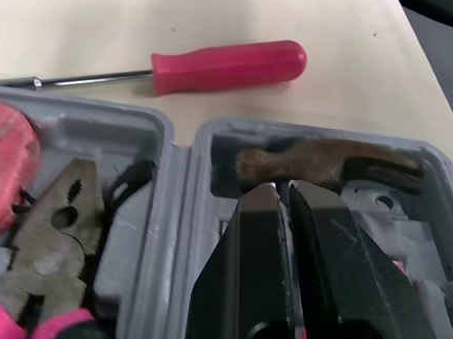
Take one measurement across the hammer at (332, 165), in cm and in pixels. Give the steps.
Physical size ≈ 7.3 cm
Edge pixels: (236, 164), (422, 167)
Size in pixels = √((422 − 236)² + (167 − 164)²) = 186 px
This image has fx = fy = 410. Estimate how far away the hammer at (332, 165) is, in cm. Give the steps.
Distance from the camera = focal length × physical size / size in pixels = 410 × 7.3 / 186 = 16.1 cm
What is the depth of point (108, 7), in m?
0.263
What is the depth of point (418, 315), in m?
0.059
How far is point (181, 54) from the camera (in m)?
0.223
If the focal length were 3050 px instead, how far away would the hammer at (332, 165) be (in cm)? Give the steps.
Distance from the camera = focal length × physical size / size in pixels = 3050 × 7.3 / 186 = 119.7 cm
